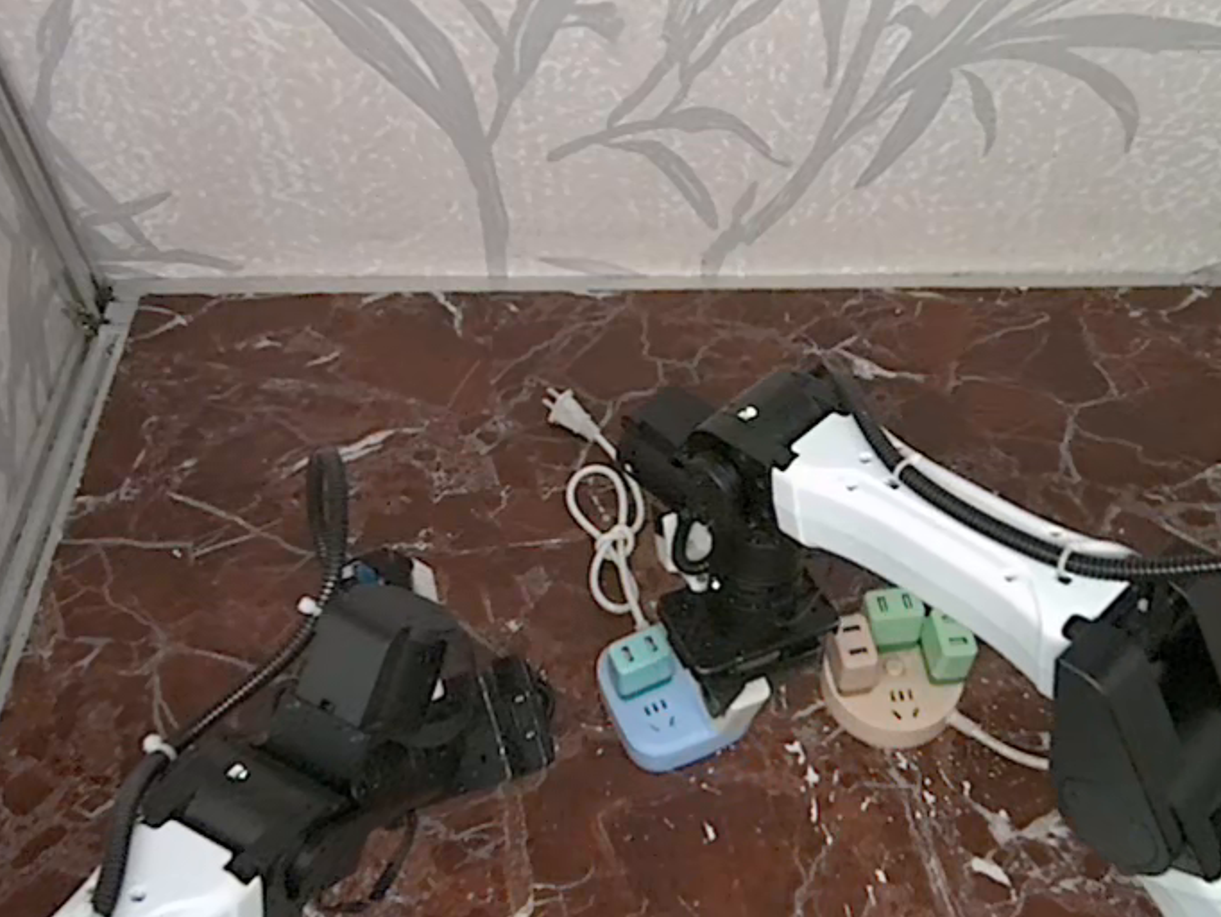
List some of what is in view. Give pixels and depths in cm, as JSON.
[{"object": "pink round power strip", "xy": [908, 704], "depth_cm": 93.9}]
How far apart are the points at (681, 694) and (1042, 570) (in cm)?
40.6
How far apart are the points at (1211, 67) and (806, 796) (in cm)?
69.3
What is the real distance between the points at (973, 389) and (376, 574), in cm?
61.1
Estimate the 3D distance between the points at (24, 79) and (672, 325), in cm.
58.6
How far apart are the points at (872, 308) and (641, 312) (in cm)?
21.7
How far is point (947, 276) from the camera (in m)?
1.283
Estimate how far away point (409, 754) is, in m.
0.686
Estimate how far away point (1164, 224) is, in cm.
125.0
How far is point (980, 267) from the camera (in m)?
1.284
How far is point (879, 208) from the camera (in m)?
1.229
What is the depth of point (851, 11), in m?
1.068
